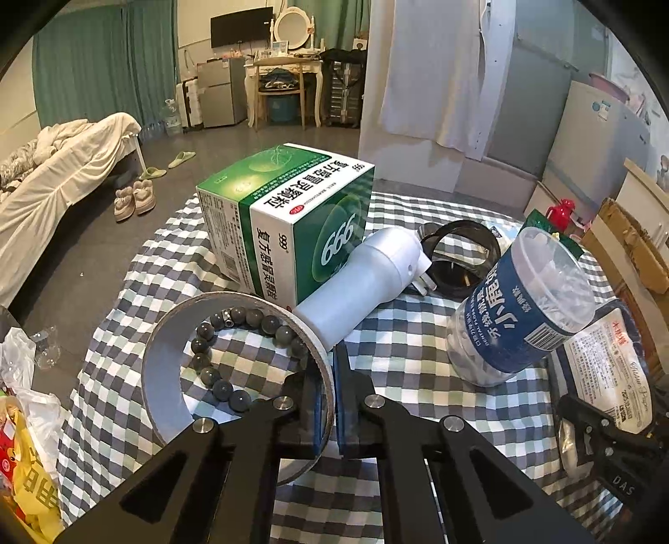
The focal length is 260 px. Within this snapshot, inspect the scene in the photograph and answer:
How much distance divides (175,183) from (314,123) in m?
1.47

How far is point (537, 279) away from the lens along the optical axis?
0.08 m

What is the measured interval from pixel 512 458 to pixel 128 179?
2322 mm

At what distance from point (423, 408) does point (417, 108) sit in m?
1.34

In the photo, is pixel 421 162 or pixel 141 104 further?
pixel 141 104

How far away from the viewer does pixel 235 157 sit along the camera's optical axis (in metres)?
1.58

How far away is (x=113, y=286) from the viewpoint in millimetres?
815

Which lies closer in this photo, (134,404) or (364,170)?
(134,404)

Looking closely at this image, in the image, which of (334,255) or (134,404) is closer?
(134,404)

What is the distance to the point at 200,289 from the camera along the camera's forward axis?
17.0cm

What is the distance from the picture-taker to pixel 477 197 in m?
1.35

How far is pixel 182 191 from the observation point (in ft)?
4.18

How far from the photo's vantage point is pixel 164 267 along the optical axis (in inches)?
6.74

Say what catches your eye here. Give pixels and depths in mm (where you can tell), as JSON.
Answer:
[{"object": "checked tablecloth", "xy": [418, 343], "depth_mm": 152}, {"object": "green medicine box", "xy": [293, 217], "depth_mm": 110}, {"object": "white tape roll", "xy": [163, 364], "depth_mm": 98}, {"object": "black ring", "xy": [460, 259]}]

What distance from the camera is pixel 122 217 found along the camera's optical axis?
1.09 m

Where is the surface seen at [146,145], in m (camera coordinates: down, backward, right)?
(-1.628, -2.109, -2.057)

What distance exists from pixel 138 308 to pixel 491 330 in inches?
8.73

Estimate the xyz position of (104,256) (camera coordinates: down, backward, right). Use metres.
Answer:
(-0.153, -0.929, -1.092)
